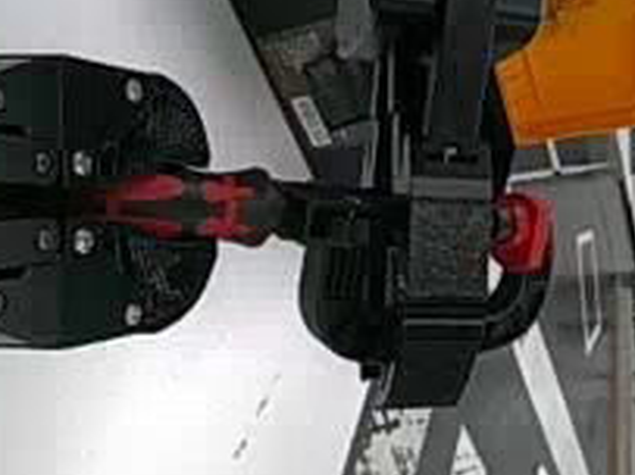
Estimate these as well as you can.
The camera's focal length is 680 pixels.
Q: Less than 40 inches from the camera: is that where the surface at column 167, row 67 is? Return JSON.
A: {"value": true}
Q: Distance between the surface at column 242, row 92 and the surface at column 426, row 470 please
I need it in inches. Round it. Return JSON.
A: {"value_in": 91}
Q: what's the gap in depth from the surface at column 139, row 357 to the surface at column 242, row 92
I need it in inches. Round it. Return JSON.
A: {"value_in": 4}
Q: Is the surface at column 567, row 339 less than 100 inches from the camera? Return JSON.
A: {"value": false}
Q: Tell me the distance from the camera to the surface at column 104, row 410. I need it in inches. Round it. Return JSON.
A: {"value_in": 16}
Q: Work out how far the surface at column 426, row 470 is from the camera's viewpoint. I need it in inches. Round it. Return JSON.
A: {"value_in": 102}
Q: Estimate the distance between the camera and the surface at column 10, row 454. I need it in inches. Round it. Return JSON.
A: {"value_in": 14}
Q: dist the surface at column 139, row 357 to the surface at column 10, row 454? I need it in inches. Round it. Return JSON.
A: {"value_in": 4}
